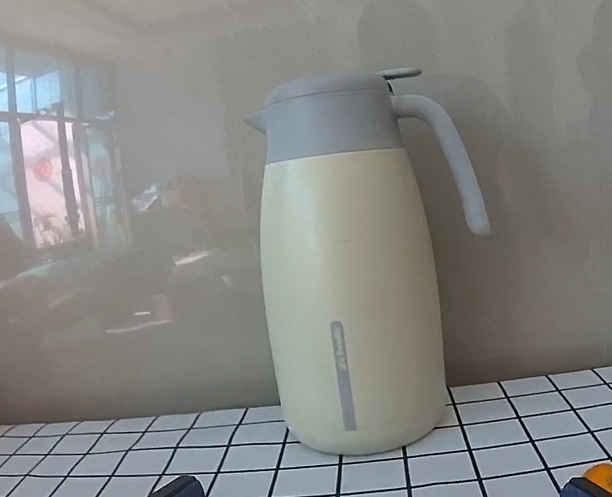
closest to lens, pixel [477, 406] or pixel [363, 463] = pixel [363, 463]
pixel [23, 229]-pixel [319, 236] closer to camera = pixel [319, 236]
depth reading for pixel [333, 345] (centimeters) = 36.3
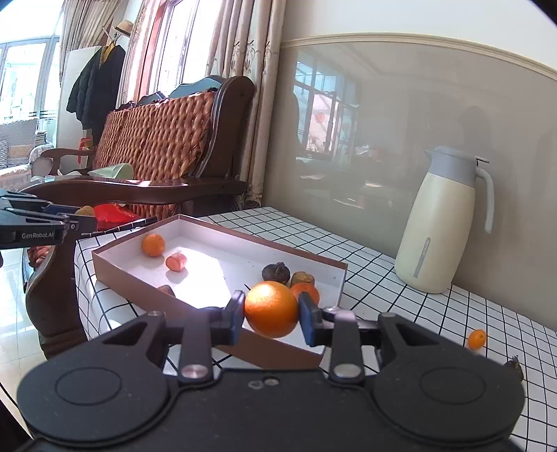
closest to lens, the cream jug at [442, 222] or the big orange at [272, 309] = big orange
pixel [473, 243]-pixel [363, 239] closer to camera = pixel [473, 243]
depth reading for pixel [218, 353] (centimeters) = 25.7
